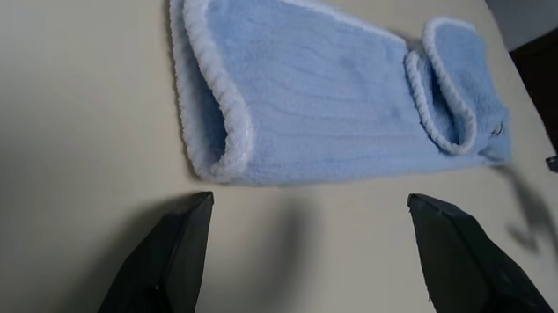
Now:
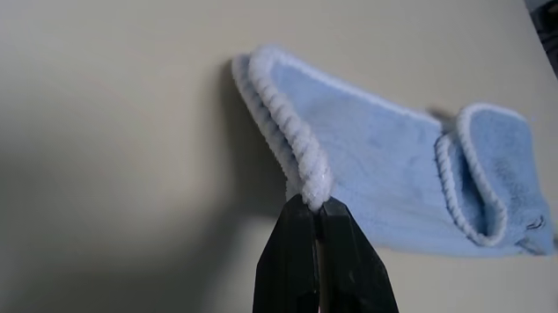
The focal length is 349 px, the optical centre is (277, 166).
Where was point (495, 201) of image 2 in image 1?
[466, 110]
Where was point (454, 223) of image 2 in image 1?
[428, 137]
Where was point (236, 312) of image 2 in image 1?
[231, 261]
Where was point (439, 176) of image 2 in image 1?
[411, 93]
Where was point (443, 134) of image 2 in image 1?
[409, 50]
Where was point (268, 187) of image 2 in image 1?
hidden
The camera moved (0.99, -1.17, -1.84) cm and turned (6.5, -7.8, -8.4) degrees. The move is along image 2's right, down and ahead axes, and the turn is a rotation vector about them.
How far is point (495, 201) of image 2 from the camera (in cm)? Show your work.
Same point in image 1: (466, 110)
Lens distortion: small
Without the rotation = (466, 110) rotated by (-6.5, 7.8, 8.4) degrees = (535, 181)
Disparity in x = 535 − 495 = 40 px
Pixels from centre = 535 − 277 = 258 px
Depth = (focal length × move right − pixels from centre × move ahead) ÷ disparity = (349 × 0.99 − 258 × (-1.84)) ÷ 40 = (345.51 − (-474.72)) ÷ 40 = 820.23 ÷ 40 = 20.5 cm
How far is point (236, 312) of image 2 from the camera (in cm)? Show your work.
Same point in image 1: (231, 261)
Lens distortion: small
Without the rotation = (231, 261) rotated by (-6.5, 7.8, 8.4) degrees = (261, 299)
Disparity in x = 261 − 236 = 25 px
Pixels from centre = 261 − 277 = -16 px
Depth = (focal length × move right − pixels from centre × move ahead) ÷ disparity = (349 × 0.99 − (-16) × (-1.84)) ÷ 25 = (345.51 − 29.44) ÷ 25 = 316.07 ÷ 25 = 12.6 cm
